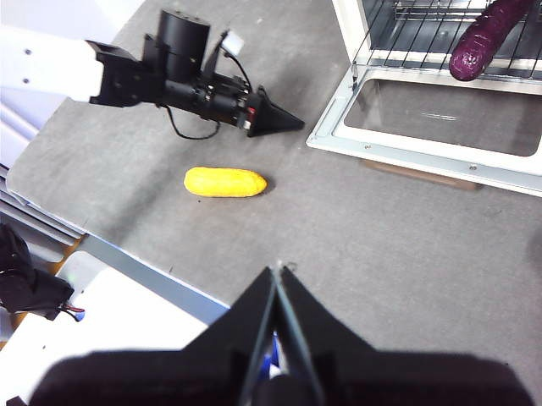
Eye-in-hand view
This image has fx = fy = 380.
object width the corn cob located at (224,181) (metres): 0.043
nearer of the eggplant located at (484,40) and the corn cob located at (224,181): eggplant
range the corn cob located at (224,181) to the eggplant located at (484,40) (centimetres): 34.7
